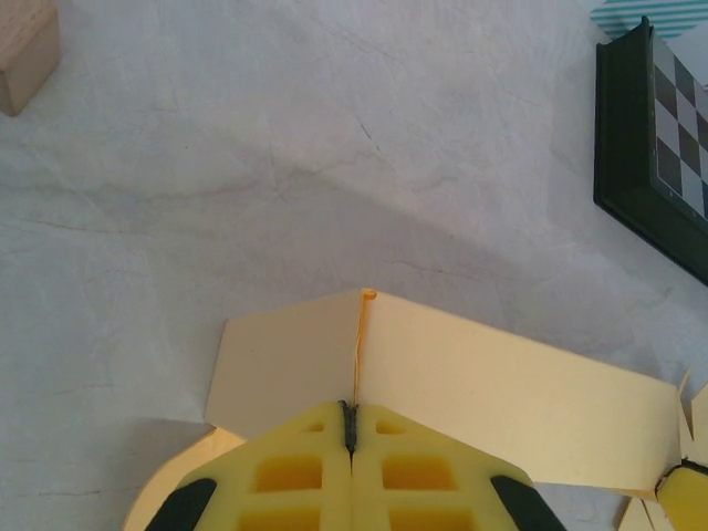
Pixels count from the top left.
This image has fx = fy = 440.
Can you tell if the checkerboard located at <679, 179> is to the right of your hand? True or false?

true

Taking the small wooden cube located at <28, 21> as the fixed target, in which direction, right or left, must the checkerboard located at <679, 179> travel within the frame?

left

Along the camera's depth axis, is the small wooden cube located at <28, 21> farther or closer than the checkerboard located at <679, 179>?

closer

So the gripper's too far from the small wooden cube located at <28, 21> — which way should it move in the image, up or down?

up

